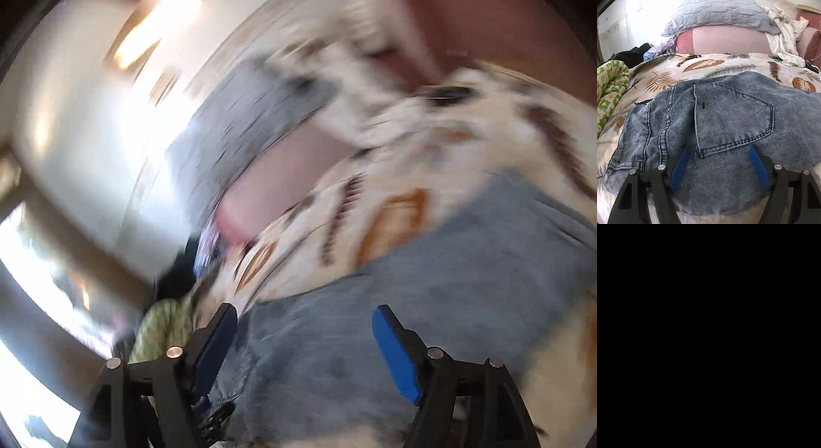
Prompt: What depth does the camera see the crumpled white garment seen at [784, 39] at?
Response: ~39 cm

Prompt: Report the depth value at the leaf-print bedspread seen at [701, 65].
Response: ~39 cm

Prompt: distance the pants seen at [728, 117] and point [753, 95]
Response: ~7 cm

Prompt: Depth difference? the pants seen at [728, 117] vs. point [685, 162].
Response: ~4 cm

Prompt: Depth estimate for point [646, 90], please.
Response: ~29 cm

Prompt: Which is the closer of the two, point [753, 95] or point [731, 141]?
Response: point [731, 141]

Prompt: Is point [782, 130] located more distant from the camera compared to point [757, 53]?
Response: no

